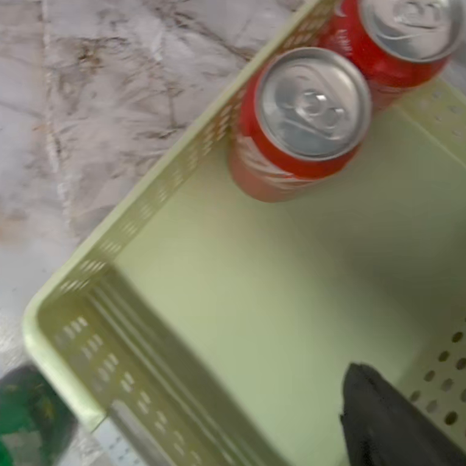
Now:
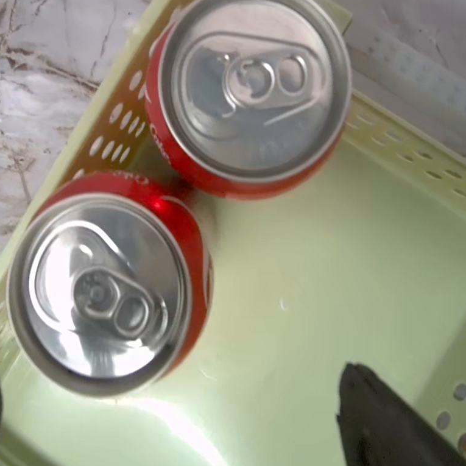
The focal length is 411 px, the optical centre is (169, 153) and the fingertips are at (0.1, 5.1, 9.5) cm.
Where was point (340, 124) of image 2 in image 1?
[451, 49]
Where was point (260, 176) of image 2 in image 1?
[410, 58]
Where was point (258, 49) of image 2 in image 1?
out of view
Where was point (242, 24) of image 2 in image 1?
out of view
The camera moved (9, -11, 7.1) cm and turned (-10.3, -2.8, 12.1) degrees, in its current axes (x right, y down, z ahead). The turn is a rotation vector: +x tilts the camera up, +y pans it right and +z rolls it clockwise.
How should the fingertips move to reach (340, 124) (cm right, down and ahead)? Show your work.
Same point in image 1: (451, 49)
Lens distortion: small
Without the rotation = (451, 49) rotated by (10.3, 2.8, -12.1) degrees = (466, -107)
Shift in y = -107 − 124 = -231 px
Pixels from centre = -107 − 153 = -260 px
Depth = (focal length × move down − pixels from centre × move ahead) ÷ shift = (411 × (-11) − (-260) × 7.1) ÷ (-231) = (-4521 − (-1846)) ÷ (-231) = -2675 ÷ (-231) = 11.6 cm
Right of the camera = (x − centre x) × depth ÷ focal length = (340 − 169) × 11.6 ÷ 411 = 4.8 cm
Down from the camera = (y − centre y) × depth ÷ focal length = (124 − 153) × 11.6 ÷ 411 = -0.8 cm
From the fingertips = (right, down, depth) − fingertips = (4.8, -0.8, 11.6) − (0.1, 5.1, 9.5) = (4.7, -5.9, 2.1) cm
Between the fingers? no
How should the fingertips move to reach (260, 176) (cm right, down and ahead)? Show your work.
Same point in image 1: (410, 58)
Lens distortion: small
Without the rotation = (410, 58) rotated by (10.3, 2.8, -12.1) degrees = (420, -86)
Shift in y = -86 − 176 = -262 px
Pixels from centre = -86 − 153 = -239 px
Depth = (focal length × move down − pixels from centre × move ahead) ÷ shift = (411 × (-11) − (-239) × 7.1) ÷ (-262) = (-4521 − (-1696.9)) ÷ (-262) = -2824.1 ÷ (-262) = 10.8 cm
Right of the camera = (x − centre x) × depth ÷ focal length = (260 − 169) × 10.8 ÷ 411 = 2.4 cm
Down from the camera = (y − centre y) × depth ÷ focal length = (176 − 153) × 10.8 ÷ 411 = 0.6 cm
From the fingertips = (right, down, depth) − fingertips = (2.4, 0.6, 10.8) − (0.1, 5.1, 9.5) = (2.3, -4.5, 1.3) cm
Between the fingers? no
